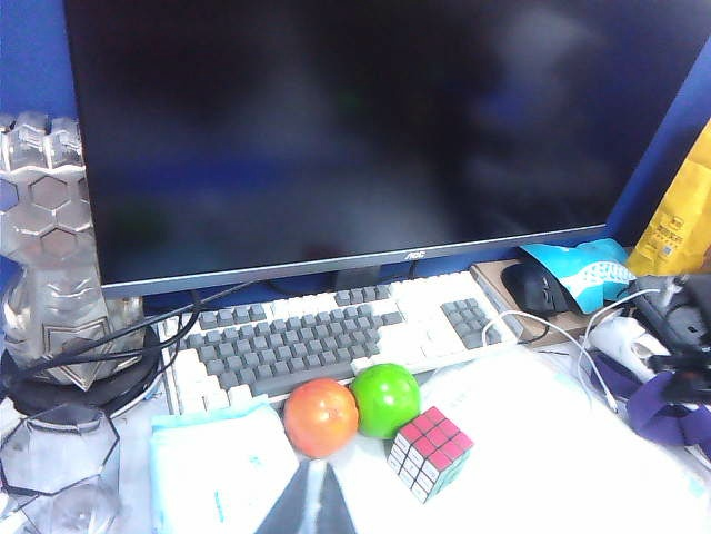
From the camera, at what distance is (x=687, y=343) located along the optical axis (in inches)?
26.12

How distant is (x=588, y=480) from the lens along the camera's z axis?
55.9cm

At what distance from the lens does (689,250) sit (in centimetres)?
80.1

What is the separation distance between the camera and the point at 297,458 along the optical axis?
1.562 feet

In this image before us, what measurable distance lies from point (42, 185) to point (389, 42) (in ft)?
0.947

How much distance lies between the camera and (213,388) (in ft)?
1.714

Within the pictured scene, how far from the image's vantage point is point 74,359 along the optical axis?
0.421 meters

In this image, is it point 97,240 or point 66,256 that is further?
point 66,256

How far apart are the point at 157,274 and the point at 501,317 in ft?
1.680

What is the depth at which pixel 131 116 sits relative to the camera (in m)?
0.334

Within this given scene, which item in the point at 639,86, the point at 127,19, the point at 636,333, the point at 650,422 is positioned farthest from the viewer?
the point at 636,333

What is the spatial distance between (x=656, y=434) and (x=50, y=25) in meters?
0.759

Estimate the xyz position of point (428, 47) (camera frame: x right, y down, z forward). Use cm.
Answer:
(5.0, -17.3, 39.8)

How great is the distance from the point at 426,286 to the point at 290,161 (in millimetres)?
356

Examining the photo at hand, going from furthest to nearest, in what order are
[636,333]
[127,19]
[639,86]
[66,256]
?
[636,333] > [639,86] > [66,256] > [127,19]

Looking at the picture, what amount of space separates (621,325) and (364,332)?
372 millimetres

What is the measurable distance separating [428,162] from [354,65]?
12.8 centimetres

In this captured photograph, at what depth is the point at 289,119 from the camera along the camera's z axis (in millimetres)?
384

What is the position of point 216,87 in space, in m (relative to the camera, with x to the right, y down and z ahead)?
(-0.102, -0.123, 0.345)

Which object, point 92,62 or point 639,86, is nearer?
point 92,62

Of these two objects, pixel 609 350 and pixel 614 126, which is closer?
pixel 614 126

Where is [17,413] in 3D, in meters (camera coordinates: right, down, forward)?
(-0.328, 0.137, 0.477)

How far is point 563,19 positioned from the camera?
1.444ft
